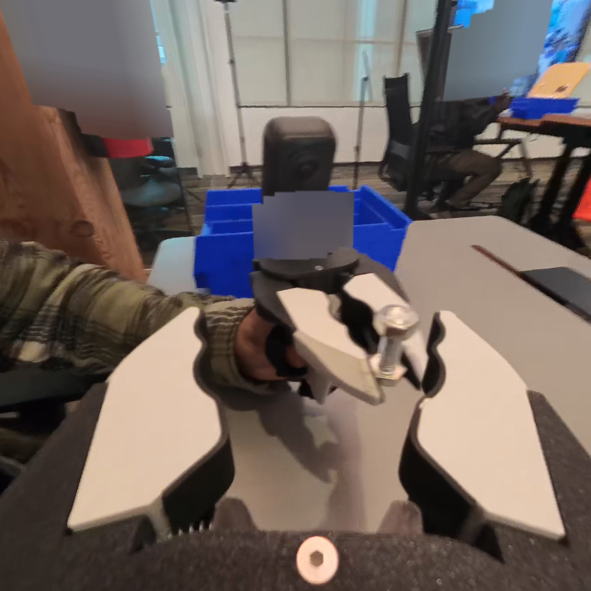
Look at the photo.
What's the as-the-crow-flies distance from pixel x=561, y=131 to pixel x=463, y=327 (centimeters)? About 243.8 centimeters.
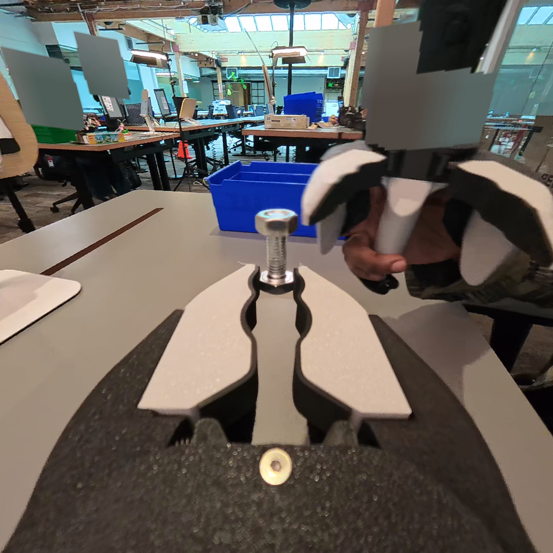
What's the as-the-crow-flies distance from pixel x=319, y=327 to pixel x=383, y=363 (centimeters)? About 2.2 centimeters.
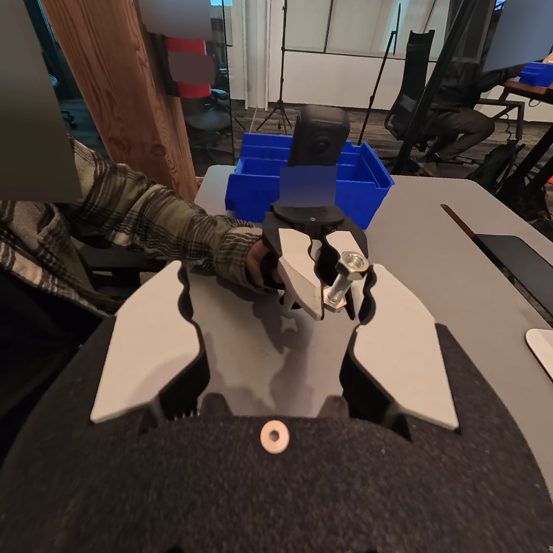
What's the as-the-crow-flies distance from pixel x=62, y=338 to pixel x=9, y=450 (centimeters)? About 10.6 centimeters.
